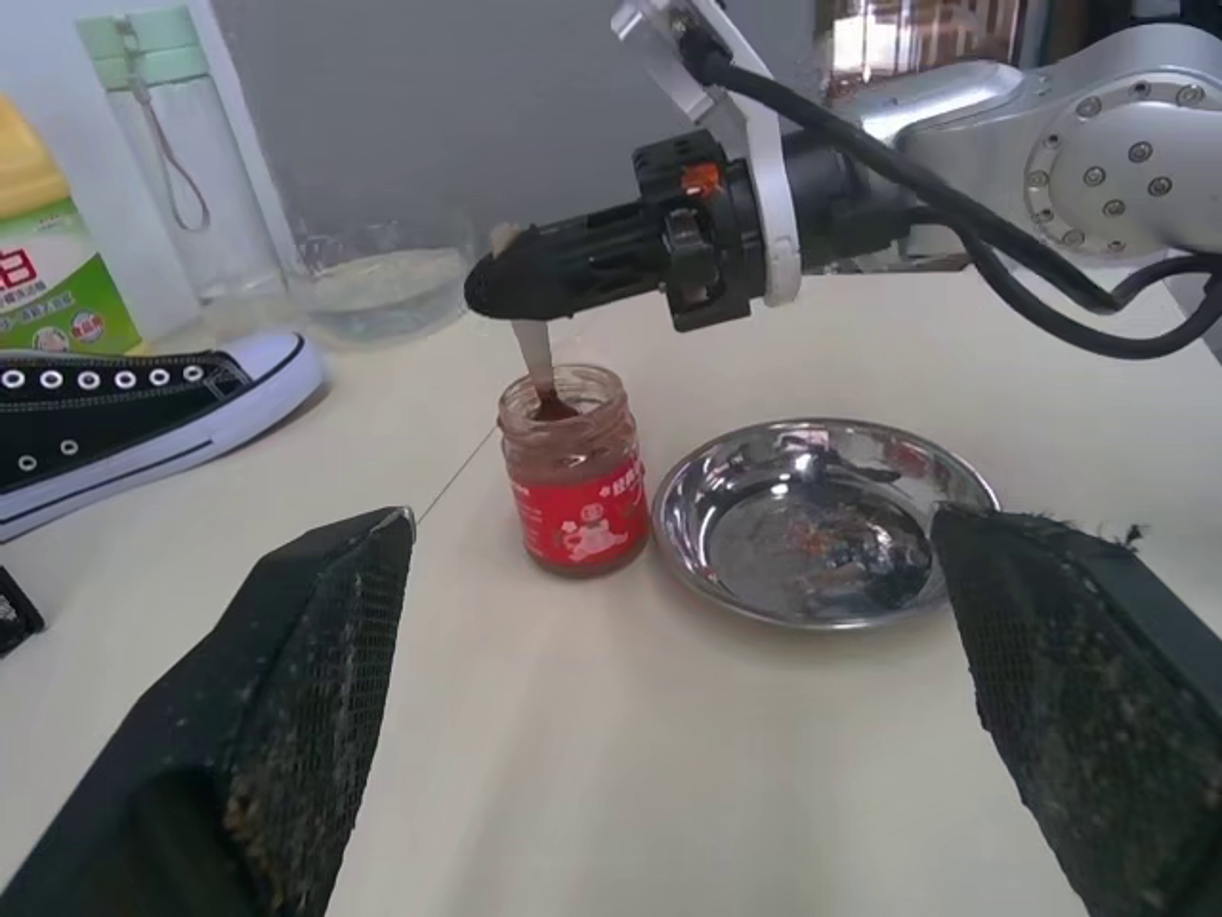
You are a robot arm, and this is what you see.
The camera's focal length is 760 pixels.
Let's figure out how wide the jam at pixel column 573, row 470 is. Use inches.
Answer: 2.1in.
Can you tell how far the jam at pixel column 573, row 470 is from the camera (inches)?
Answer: 11.8in.
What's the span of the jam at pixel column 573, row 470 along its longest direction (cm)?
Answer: 8.6cm.
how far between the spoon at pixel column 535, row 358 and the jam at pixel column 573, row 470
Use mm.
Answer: 48mm.
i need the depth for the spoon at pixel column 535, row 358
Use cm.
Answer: 30.3cm.
